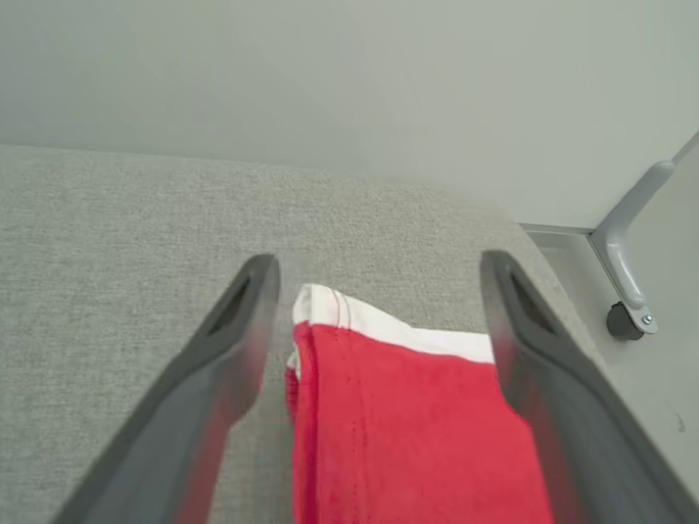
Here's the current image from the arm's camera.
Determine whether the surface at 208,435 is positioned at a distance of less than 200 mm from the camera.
yes
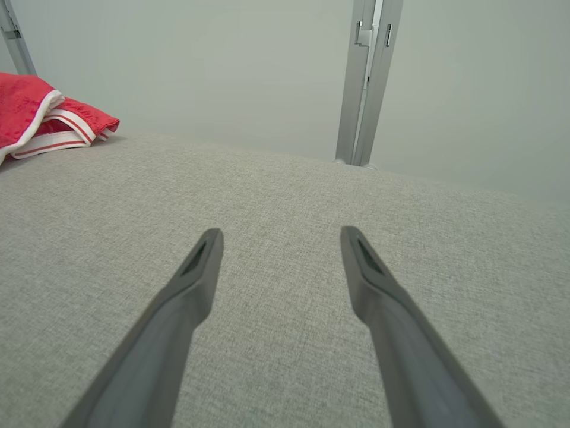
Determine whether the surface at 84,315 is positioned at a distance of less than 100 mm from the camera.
no
